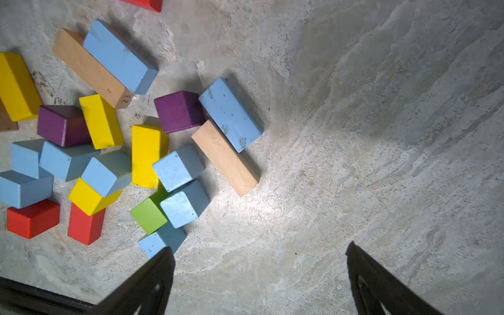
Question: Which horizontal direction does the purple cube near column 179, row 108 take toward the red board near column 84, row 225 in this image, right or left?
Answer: left

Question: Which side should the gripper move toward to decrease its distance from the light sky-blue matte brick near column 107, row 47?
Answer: left

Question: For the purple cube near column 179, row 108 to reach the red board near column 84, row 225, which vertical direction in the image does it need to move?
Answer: down

